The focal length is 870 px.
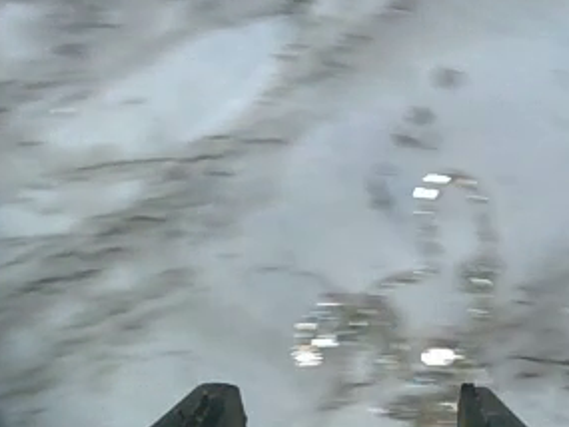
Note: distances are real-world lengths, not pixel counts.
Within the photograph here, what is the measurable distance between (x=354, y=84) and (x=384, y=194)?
0.030 m

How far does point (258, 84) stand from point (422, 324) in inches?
3.08

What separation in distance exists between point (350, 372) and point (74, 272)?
8.6 centimetres

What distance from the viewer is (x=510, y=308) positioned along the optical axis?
0.229 metres

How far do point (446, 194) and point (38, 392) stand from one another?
0.138m

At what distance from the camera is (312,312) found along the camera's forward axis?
24.3cm

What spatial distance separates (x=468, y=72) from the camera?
0.730 ft

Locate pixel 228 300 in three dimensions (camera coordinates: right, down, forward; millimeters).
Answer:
(-15, 25, 249)

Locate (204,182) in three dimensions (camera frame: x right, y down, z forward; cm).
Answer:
(-2.1, -0.8, 24.5)

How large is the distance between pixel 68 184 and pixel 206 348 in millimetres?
61

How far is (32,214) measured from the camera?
261 mm

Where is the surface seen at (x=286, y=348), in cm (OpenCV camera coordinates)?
(0.1, 3.9, 24.7)

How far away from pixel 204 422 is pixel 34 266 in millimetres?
154

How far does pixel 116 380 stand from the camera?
0.862ft

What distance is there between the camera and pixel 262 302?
0.247m

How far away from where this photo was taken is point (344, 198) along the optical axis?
0.774 ft

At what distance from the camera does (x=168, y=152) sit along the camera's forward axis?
0.810ft

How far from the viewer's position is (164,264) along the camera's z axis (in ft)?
0.828
